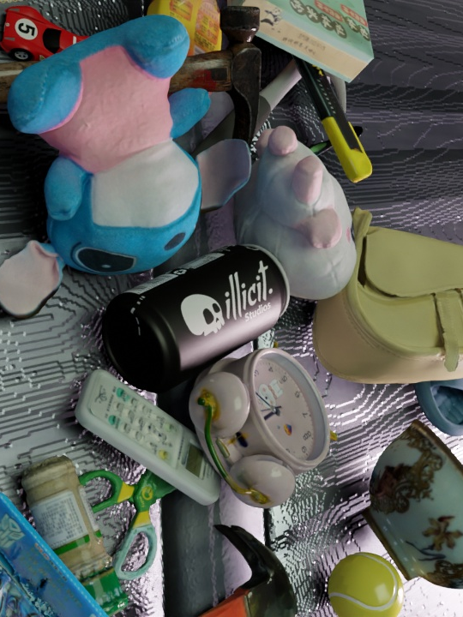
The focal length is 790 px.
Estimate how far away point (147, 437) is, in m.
0.580
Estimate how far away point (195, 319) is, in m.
0.580
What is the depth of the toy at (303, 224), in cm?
66.4
